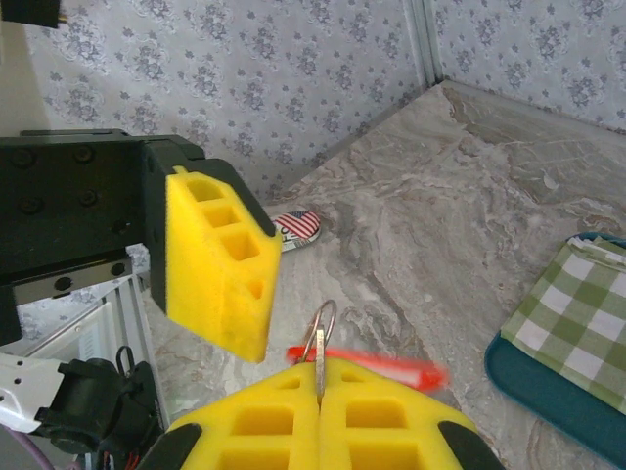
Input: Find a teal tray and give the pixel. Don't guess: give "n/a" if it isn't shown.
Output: (518, 365)
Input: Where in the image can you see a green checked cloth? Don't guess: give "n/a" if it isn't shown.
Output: (577, 313)
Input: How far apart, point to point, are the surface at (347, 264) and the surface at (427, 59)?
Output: About 0.496 meters.
